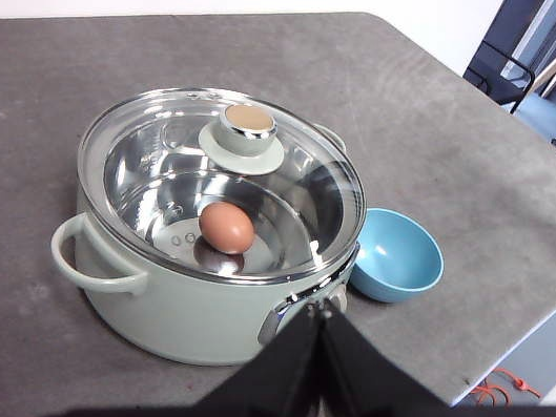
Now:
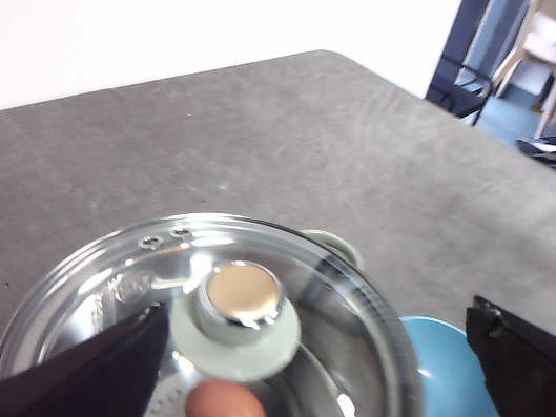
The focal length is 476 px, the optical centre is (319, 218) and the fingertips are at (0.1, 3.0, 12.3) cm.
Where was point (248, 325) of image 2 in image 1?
[248, 135]
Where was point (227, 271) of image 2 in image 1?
[241, 107]
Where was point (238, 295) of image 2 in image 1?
[246, 121]
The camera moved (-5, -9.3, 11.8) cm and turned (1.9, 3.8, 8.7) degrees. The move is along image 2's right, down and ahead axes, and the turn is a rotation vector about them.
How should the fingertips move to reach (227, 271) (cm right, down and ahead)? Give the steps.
Same point in image 1: (241, 107)
Lens distortion: small
Corrected for the turn = (241, 107) rotated by (-1.9, -3.8, -8.7) degrees = (194, 138)
Parallax in y = 138 − 271 = -133 px
Pixels from centre = 138 − 218 = -80 px
Depth = (focal length × move down − pixels from centre × move ahead) ÷ parallax = (476 × (-9.3) − (-80) × 11.8) ÷ (-133) = (-4426.8 − (-944)) ÷ (-133) = -3482.8 ÷ (-133) = 26.2 cm
Right of the camera = (x − centre x) × depth ÷ focal length = (227 − 319) × 26.2 ÷ 476 = -5.1 cm
Down from the camera = (y − centre y) × depth ÷ focal length = (271 − 218) × 26.2 ÷ 476 = 2.9 cm
Offset = (right, down, depth) − fingertips = (-5.1, 2.9, 26.2) − (0.1, 3.0, 12.3) = (-5.2, -0.1, 13.9) cm
Between the fingers? no
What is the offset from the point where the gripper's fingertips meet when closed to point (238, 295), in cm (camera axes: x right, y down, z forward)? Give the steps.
Same point in image 1: (246, 121)
Lens distortion: small
Corrected for the turn = (246, 121) rotated by (-1.9, -3.8, -8.7) degrees = (201, 151)
Parallax in y = 151 − 295 = -144 px
Pixels from centre = 151 − 218 = -67 px
Depth = (focal length × move down − pixels from centre × move ahead) ÷ parallax = (476 × (-9.3) − (-67) × 11.8) ÷ (-144) = (-4426.8 − (-790.6)) ÷ (-144) = -3636.2 ÷ (-144) = 25.3 cm
Right of the camera = (x − centre x) × depth ÷ focal length = (238 − 319) × 25.3 ÷ 476 = -4.3 cm
Down from the camera = (y − centre y) × depth ÷ focal length = (295 − 218) × 25.3 ÷ 476 = 4.1 cm
Offset = (right, down, depth) − fingertips = (-4.3, 4.1, 25.3) − (0.1, 3.0, 12.3) = (-4.4, 1.1, 13.0) cm
Between the fingers? no
